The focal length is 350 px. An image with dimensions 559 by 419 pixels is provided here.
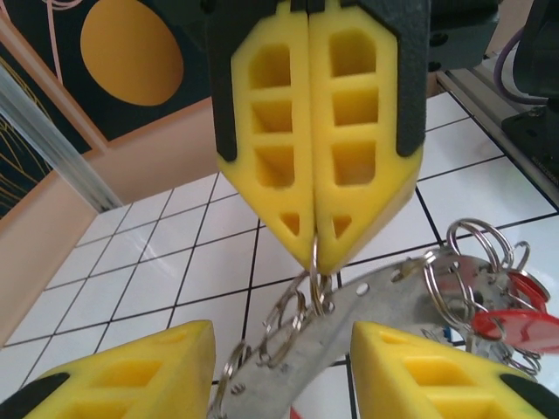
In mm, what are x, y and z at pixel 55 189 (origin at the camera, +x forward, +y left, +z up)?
(698, 453, 44)

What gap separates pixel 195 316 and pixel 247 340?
83mm

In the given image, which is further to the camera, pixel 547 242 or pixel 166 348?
pixel 547 242

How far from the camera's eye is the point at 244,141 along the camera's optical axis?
0.09 meters

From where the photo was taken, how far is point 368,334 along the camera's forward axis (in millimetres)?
81

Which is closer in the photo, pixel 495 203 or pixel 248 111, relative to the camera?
pixel 248 111

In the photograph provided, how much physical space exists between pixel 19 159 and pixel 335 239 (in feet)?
2.50

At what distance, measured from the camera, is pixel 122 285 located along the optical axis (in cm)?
48.7

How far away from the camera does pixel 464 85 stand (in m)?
0.51

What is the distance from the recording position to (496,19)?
0.341ft

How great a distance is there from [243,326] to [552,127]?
343 millimetres

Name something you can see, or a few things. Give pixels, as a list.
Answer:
- thin split ring (315, 278)

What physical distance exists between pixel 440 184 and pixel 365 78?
0.34 meters

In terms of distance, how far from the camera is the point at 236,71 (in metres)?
0.09

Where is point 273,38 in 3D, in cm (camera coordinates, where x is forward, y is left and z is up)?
(8.2, 0.1, 4.1)

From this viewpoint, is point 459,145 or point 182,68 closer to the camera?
point 459,145

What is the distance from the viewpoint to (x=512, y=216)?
0.31m

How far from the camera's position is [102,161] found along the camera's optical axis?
73.8 cm
